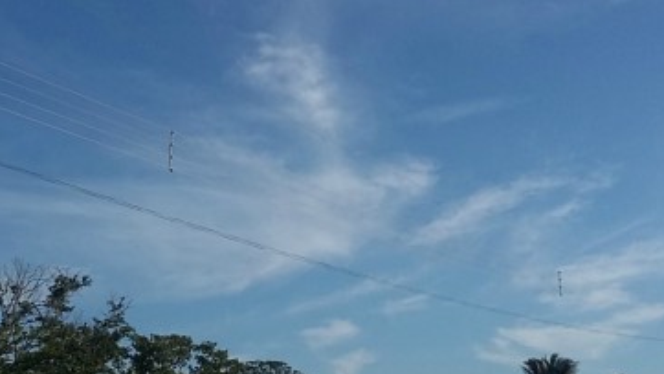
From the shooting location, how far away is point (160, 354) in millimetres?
53805

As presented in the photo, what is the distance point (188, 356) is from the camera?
182 ft

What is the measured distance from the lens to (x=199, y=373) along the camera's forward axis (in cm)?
5563

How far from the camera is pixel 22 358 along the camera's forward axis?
4148 cm

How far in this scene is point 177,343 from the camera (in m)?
55.0

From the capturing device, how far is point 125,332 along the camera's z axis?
159ft

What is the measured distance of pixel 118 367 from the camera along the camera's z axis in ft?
162
